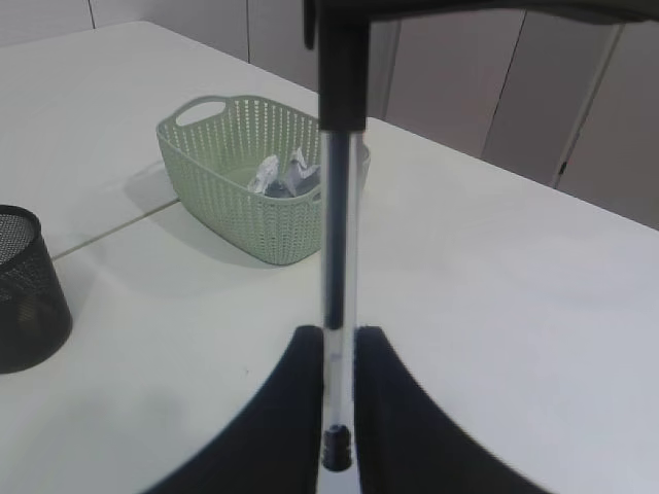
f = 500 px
Operator: How far is point (478,285) from me, looking through this camera?
Robot: Approximately 50.8 cm
Operator: What's the range from the camera to the pale green plastic basket at (258,175)?
Robot: Approximately 50.8 cm
Operator: Tell me the distance from the viewpoint to point (505,382).
Robot: Approximately 41.7 cm
Operator: Who is nearer to the camera, point (585,160) or point (428,258)?
Robot: Point (428,258)
Operator: Give me the depth of point (635,305).
Robot: Approximately 50.2 cm
Operator: From this vantage point, how far off is point (382,307)?
Robot: Approximately 47.6 cm
Operator: Given 120 cm, is point (67,200) nearer the camera than that? Reply YES or NO.
Robot: YES
